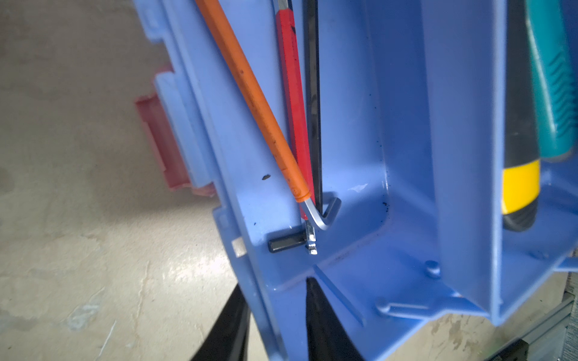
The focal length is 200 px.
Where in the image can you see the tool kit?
(406, 125)

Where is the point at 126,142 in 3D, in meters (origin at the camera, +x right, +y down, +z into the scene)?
(-0.088, -0.018, 0.117)

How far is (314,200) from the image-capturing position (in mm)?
138

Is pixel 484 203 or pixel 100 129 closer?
pixel 484 203

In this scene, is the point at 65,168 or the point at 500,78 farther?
the point at 65,168

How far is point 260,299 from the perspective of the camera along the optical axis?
0.076m

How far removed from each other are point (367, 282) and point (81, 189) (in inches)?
7.15

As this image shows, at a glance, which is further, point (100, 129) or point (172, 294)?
point (172, 294)

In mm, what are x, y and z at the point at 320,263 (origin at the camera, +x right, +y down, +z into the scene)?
(31, 62, 150)

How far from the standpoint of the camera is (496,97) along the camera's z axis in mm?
76

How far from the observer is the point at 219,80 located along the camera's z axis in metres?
0.111

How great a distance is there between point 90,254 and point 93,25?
11.9 centimetres

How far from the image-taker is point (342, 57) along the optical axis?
5.38 inches

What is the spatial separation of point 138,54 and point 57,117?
0.169 feet

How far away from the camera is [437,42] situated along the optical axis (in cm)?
8.9

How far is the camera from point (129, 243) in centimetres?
12.5

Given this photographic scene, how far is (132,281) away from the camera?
128mm
